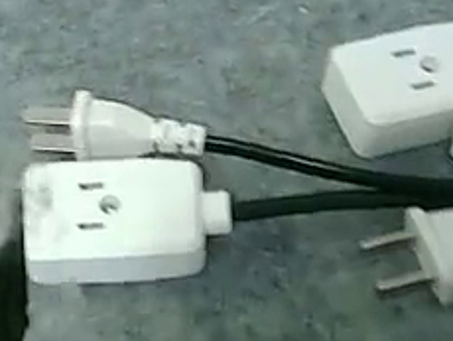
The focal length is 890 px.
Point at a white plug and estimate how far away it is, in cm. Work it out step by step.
Location: (396, 89)
Endpoints: (416, 29), (442, 140)
Span in pixels = √((442 - 416)² + (140 - 29)²) = 114 px
True span ≈ 3.2 cm
Depth = focal length × true span / span in pixels = 890 × 3.2 / 114 = 25.0 cm
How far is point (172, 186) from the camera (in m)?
0.235
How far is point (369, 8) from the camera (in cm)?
28.5
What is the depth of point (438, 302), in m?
0.226
